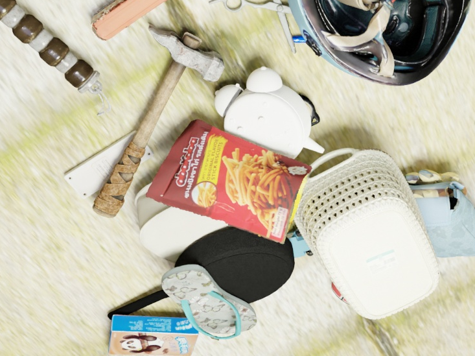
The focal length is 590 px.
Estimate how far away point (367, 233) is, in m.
0.827
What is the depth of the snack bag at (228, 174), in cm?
85.5
